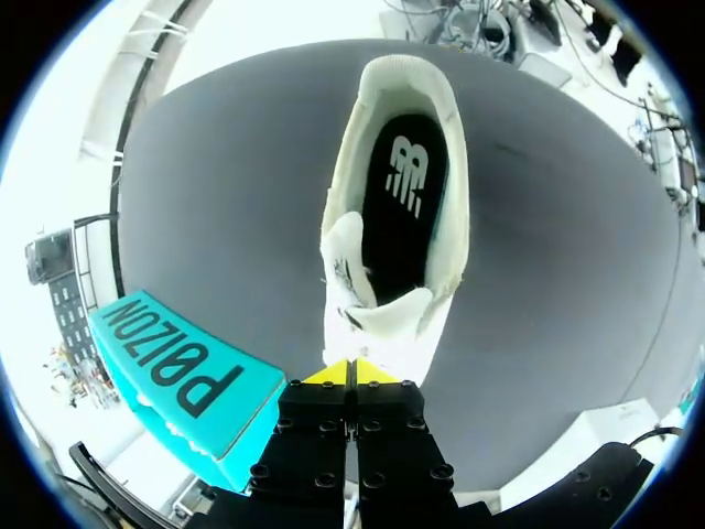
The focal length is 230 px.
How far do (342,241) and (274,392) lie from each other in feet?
0.764

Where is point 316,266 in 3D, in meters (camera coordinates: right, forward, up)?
(-0.037, 0.233, 0.004)

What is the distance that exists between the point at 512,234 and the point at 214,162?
348 millimetres

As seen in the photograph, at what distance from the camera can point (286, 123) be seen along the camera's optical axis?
8.05 inches

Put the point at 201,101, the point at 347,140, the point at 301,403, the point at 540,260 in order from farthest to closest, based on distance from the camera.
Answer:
the point at 201,101 → the point at 540,260 → the point at 347,140 → the point at 301,403

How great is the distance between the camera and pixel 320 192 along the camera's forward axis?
215mm

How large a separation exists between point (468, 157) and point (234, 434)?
0.352m

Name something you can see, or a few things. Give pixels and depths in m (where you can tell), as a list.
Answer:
- teal shoebox (182, 376): 0.212 m
- dark desk (232, 187): 0.237 m
- black insole (402, 198): 0.163 m
- white shoe (386, 317)
- tongue (344, 259): 0.118 m

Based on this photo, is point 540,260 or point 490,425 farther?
point 490,425

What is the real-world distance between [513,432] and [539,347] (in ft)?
0.542

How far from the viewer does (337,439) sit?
61mm

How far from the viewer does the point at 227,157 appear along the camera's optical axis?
230mm

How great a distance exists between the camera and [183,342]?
26.9cm

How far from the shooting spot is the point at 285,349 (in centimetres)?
27.1

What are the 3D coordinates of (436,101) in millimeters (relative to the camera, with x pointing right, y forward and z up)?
(45, 95, 90)

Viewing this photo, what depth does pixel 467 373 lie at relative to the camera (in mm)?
221

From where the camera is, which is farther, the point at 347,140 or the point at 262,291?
the point at 262,291

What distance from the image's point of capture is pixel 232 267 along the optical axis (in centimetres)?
26.2
